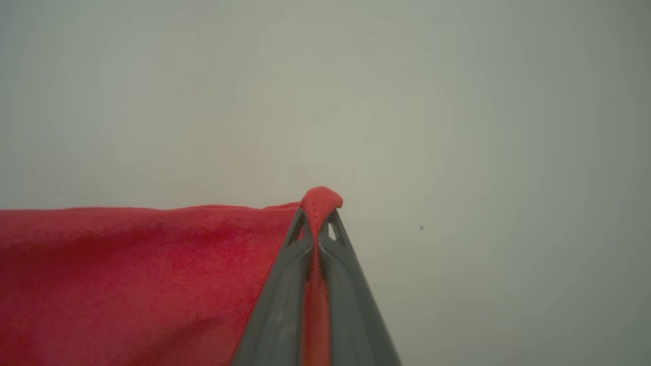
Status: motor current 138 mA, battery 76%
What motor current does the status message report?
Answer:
138 mA
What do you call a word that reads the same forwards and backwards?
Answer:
A palindrome
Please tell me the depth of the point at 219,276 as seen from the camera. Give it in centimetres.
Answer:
14.7
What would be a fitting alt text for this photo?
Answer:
A gripper pinches the edge of a red cloth above a pale surface.
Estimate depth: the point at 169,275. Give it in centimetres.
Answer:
14.8
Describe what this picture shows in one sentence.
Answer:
Two grey gripper jaws hold a fold of red fabric that spreads off to the left, against a plain, pale background.
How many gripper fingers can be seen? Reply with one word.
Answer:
Two
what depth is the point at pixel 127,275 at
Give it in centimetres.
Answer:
14.6
